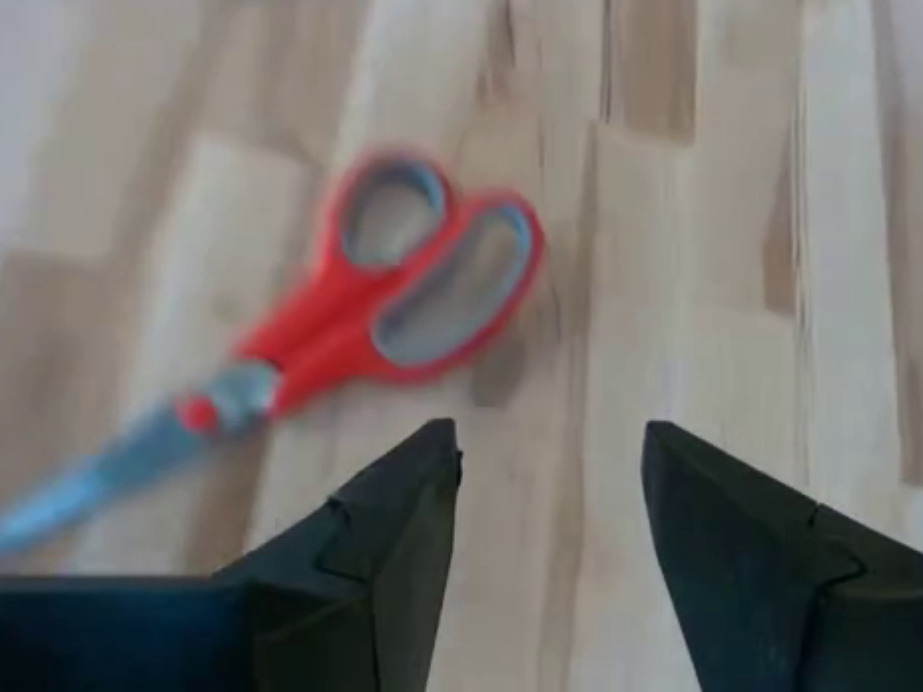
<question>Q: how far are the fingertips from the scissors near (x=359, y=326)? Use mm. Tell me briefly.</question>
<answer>Roughly 102 mm.</answer>
